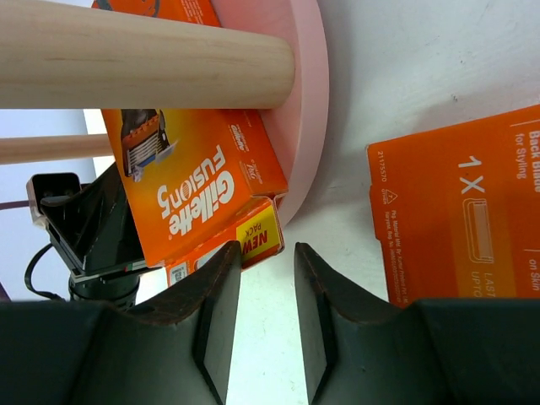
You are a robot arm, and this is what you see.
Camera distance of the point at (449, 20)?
11.0cm
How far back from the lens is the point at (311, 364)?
8.5cm
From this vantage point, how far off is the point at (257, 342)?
26.0cm
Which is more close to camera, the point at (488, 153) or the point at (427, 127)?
The point at (488, 153)
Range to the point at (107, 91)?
10.1cm
